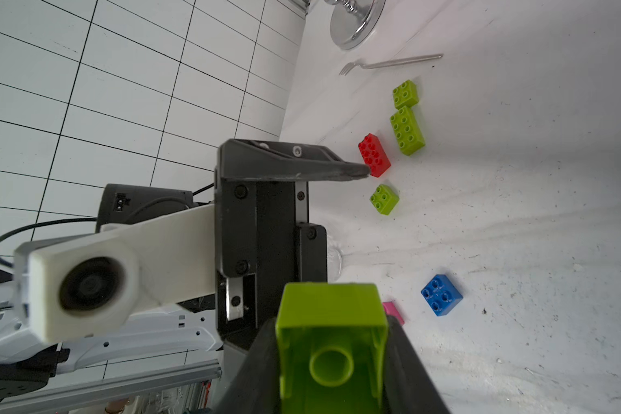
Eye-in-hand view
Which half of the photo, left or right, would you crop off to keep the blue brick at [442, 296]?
Left
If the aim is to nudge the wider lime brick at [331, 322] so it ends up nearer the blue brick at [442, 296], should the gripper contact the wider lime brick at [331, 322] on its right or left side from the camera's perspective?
Left
